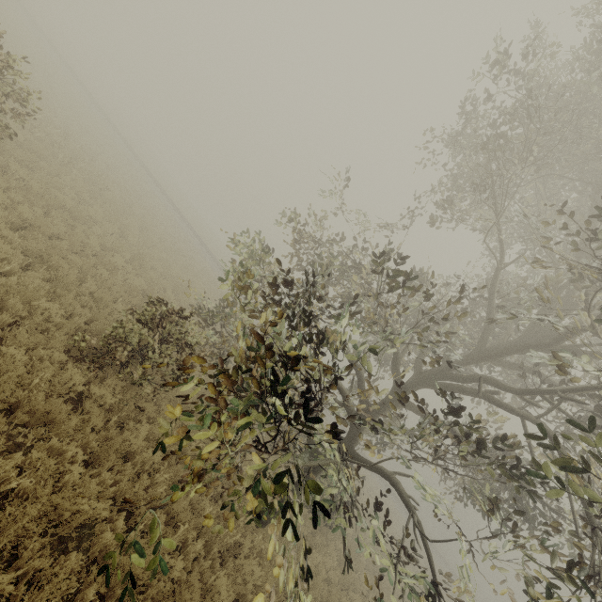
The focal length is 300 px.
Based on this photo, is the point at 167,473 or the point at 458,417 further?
the point at 167,473

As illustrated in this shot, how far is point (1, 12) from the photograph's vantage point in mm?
20969

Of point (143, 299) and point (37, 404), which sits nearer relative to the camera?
point (37, 404)

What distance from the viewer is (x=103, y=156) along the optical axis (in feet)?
68.4

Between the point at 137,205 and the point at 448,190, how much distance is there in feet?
60.7

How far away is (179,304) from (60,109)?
1550 centimetres

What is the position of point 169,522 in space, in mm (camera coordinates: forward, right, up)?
(6473, -2822, -4763)

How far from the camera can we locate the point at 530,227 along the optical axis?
963cm

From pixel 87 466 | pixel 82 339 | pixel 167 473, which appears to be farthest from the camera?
pixel 82 339

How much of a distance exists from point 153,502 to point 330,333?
17.4 feet

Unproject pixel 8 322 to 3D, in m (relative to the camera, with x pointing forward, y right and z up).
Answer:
(6.12, -5.94, -0.43)

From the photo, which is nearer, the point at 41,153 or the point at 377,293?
the point at 377,293

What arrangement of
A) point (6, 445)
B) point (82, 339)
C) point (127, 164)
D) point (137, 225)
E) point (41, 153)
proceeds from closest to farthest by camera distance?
point (6, 445)
point (82, 339)
point (41, 153)
point (137, 225)
point (127, 164)

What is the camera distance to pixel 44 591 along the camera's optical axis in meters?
3.86

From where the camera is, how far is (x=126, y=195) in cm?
1892

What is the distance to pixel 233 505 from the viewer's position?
12.5 ft

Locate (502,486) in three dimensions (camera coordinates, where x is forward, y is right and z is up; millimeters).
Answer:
(8680, 5818, -5357)

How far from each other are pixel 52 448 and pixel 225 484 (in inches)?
194

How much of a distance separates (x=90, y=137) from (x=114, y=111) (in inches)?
1201

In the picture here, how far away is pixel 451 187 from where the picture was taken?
10.6m
